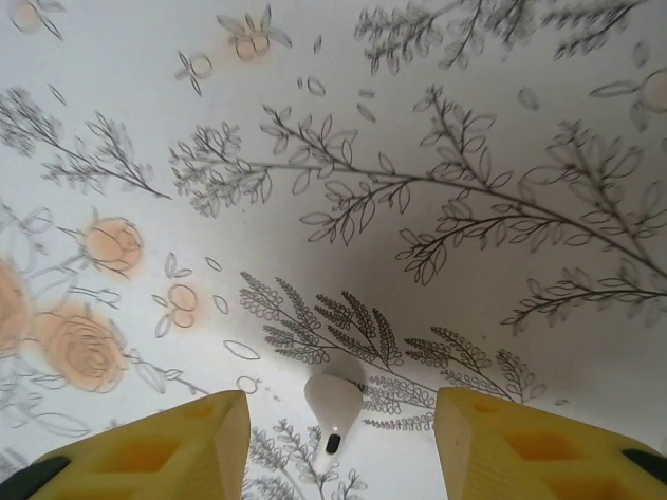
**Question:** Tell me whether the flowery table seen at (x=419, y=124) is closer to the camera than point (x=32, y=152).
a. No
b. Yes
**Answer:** b.

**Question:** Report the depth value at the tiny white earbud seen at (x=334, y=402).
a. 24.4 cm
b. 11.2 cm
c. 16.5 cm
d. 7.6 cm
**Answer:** b.

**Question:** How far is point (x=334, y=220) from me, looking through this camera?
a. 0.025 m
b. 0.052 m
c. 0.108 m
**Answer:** c.

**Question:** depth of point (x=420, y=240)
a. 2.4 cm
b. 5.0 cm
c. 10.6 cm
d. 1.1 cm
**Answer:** c.

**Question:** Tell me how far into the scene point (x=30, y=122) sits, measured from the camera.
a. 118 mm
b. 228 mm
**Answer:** a.

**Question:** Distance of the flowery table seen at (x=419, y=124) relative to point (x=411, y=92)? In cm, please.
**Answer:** 0.8 cm

